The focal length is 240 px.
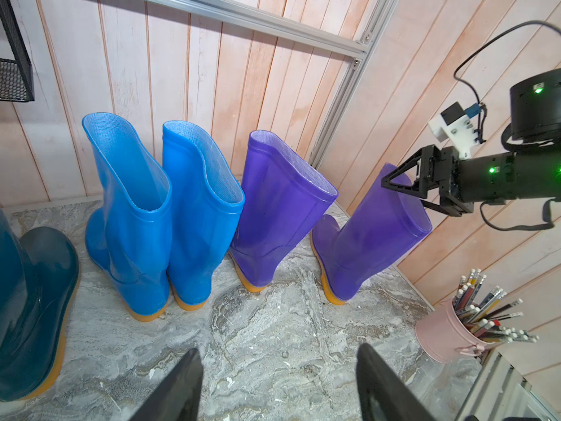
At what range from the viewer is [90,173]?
20.51 inches

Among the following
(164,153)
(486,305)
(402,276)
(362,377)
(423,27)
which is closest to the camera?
(362,377)

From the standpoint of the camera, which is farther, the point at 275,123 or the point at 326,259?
the point at 275,123

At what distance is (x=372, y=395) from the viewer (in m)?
0.077

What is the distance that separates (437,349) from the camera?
1.671 ft

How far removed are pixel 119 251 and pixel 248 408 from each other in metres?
0.285

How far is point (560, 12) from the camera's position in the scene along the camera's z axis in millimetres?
448

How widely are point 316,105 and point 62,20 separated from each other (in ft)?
1.976

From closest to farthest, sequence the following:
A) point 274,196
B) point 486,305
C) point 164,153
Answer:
point 164,153
point 274,196
point 486,305

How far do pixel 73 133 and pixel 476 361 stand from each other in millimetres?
966

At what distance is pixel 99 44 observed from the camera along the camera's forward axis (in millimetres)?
414

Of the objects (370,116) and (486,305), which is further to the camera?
(370,116)

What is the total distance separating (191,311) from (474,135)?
20.55 inches

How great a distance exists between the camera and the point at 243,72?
580 millimetres

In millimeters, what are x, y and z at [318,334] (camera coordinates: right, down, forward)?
(75, 233, 478)

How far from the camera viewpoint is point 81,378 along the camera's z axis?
12.79 inches

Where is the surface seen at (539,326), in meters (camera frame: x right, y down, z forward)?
(0.583, 0.245, 0.540)

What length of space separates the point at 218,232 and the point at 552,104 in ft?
1.247

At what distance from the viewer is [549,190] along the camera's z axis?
0.271 m

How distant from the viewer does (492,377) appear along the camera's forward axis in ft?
1.752

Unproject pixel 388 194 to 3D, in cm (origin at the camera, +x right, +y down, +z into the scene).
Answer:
(18.1, -2.4, 40.9)

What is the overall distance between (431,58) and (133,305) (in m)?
0.804

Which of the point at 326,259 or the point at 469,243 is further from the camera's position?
the point at 469,243
